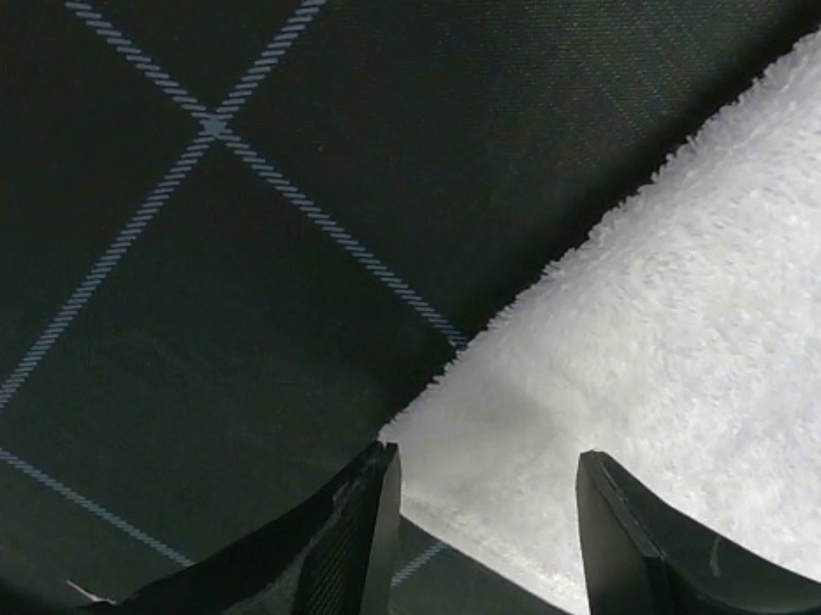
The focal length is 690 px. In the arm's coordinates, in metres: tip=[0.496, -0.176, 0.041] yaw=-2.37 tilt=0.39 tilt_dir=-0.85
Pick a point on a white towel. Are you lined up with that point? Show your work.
White towel: pixel (807, 332)
Where the gripper would land: (486, 414)
Gap right in the image ≈ 0.073 m
Gap up in the image ≈ 0.021 m
Image right, in the arm's axes = (cos(yaw), sin(yaw)) = (cos(-2.37), sin(-2.37)) = (-0.717, -0.697)
Image up, in the arm's axes = (-sin(yaw), cos(yaw)) = (0.697, -0.717)
Move = gap right × image right + gap up × image up = 0.073 × (-0.717, -0.697) + 0.021 × (0.697, -0.717) = (-0.038, -0.066) m
Goal = tip + move = (0.496, -0.176) + (-0.038, -0.066) = (0.458, -0.242) m
Distance to move = √((-0.038)² + (-0.066)²) = 0.076 m
Lined up (within 0.02 m)? 0.076 ≥ 0.02, so no
